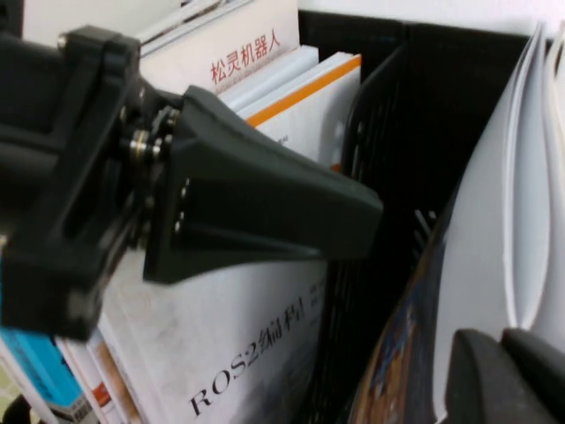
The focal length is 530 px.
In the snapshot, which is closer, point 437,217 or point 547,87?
point 547,87

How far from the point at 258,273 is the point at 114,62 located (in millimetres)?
181

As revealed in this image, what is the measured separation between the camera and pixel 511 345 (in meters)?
0.104

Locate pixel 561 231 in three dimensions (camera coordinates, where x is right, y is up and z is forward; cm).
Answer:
(9.5, -0.4, 17.9)

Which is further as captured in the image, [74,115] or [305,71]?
[305,71]

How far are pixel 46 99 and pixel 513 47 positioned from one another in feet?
0.834

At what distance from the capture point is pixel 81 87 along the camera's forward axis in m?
0.141

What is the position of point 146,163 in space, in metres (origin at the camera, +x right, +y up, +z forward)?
(-0.036, 0.015, 0.149)

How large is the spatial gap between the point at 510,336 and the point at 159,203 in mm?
96

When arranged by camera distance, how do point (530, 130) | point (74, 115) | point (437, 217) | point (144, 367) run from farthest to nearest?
point (437, 217) > point (144, 367) > point (530, 130) > point (74, 115)

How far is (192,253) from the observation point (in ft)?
0.538

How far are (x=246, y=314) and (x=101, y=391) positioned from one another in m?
0.093

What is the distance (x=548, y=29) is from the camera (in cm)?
28.4

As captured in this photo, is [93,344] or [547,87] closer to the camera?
[547,87]

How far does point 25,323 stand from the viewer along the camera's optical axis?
0.382ft

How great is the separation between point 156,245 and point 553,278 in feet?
0.416

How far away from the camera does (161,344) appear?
0.263m

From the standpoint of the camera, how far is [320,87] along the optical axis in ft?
0.983

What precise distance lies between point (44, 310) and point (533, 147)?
0.186 meters

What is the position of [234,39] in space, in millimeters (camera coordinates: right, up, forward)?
(-23, 103, 306)

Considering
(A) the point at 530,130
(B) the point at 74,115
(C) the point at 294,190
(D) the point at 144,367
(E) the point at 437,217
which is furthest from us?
(E) the point at 437,217

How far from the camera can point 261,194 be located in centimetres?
16.1

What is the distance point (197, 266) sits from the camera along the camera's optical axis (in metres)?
0.166
